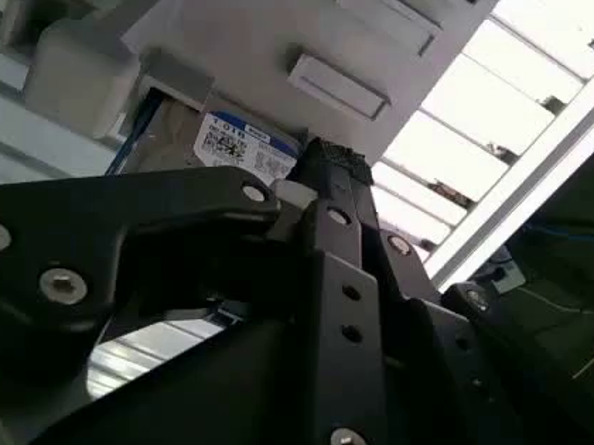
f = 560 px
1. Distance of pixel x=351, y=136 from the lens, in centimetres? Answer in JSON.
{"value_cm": 32.9}
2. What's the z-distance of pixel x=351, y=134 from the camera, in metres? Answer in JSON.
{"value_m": 0.329}
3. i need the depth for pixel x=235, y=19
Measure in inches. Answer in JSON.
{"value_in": 11.5}
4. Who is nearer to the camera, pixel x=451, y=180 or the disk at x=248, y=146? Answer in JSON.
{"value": "disk at x=248, y=146"}
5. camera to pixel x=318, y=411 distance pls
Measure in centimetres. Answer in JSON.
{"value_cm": 6.6}
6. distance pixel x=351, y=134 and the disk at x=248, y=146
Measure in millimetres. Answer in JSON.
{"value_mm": 71}
